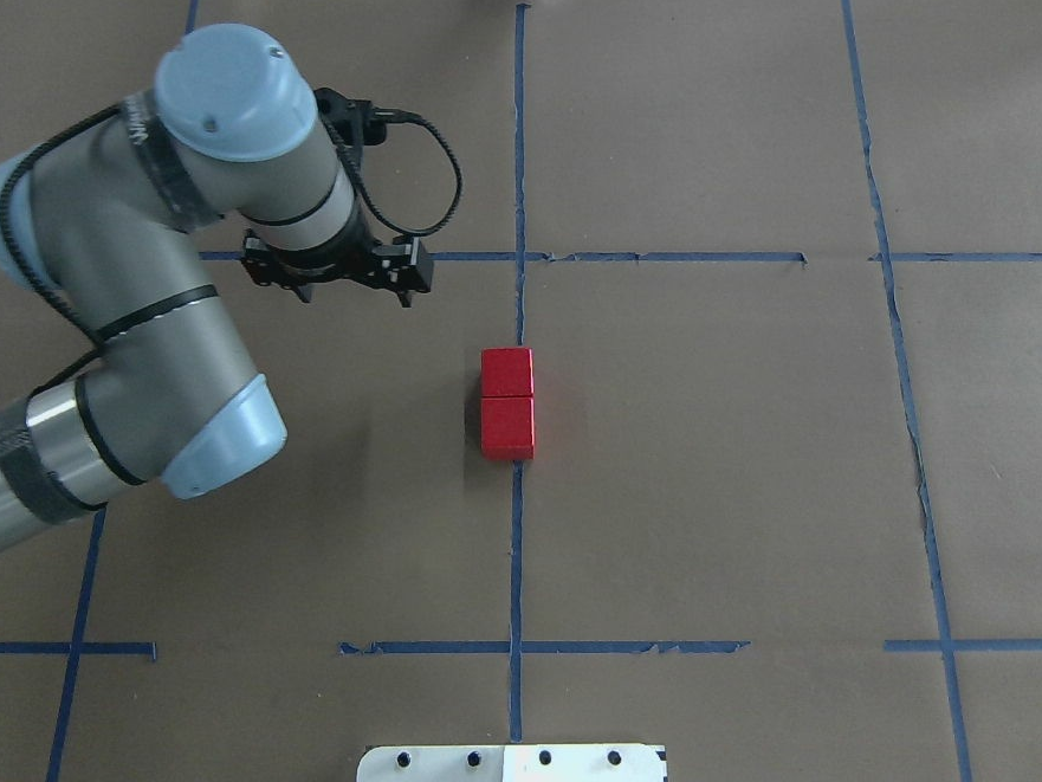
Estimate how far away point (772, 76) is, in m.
0.985
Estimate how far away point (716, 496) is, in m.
0.807
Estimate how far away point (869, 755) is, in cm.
72.9
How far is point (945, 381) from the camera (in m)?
0.853
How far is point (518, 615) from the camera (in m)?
0.766
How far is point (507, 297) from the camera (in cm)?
88.3
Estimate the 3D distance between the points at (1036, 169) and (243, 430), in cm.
90.4
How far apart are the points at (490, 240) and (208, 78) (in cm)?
47.7
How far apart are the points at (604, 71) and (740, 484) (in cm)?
51.0
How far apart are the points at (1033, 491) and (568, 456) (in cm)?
45.9
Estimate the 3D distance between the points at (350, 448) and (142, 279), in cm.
38.4
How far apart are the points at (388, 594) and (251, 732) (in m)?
0.164
